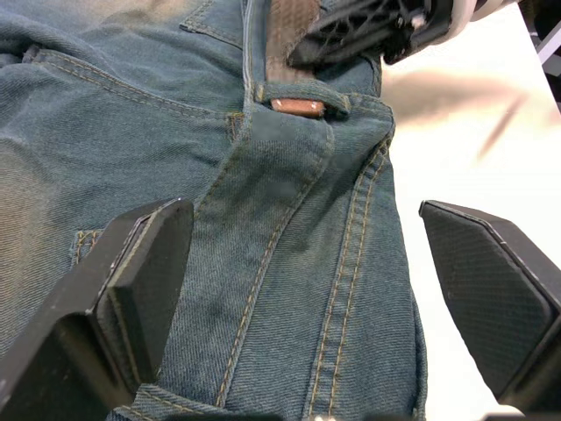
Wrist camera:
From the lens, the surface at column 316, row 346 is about 142 mm away.
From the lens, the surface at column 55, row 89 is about 204 mm away.
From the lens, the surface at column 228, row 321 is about 143 mm away.
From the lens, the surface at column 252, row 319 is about 145 mm away.
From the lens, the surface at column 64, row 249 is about 155 mm away.
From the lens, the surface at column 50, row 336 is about 51 mm away.
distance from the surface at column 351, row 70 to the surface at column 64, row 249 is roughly 192 mm
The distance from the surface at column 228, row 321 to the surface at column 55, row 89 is 174 mm.
